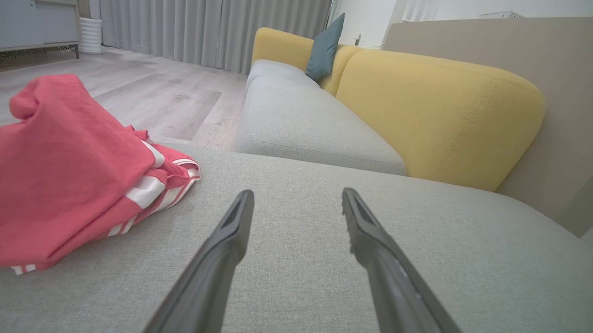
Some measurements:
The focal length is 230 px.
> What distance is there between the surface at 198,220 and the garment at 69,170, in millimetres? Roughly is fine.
131 mm
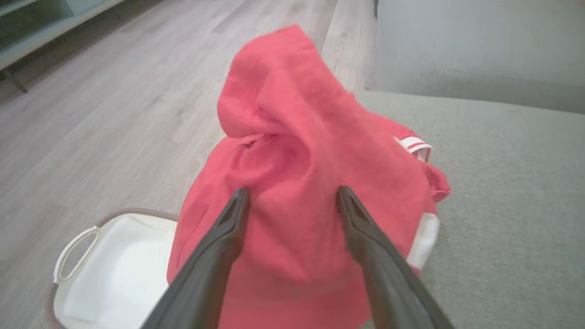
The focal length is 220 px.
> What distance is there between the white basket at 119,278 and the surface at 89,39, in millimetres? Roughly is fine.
1891 mm
